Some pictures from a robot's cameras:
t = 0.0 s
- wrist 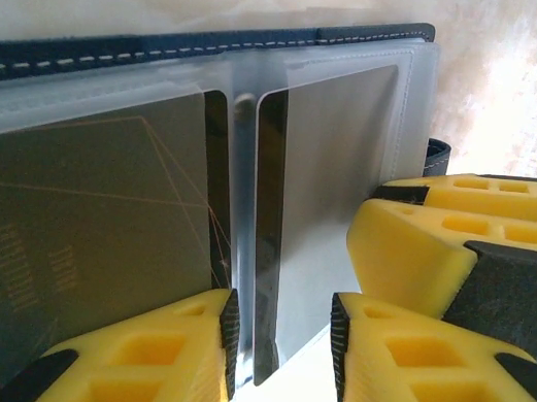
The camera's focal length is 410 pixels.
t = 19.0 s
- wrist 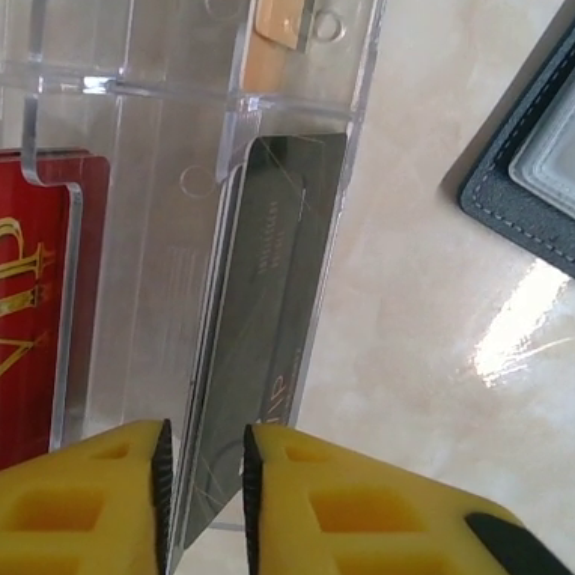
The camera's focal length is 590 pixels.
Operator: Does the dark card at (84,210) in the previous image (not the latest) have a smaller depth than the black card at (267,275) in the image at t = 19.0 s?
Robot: Yes.
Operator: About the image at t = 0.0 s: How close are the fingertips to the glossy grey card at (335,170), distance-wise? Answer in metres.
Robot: 0.037
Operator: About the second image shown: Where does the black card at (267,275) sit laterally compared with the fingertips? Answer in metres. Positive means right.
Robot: 0.011
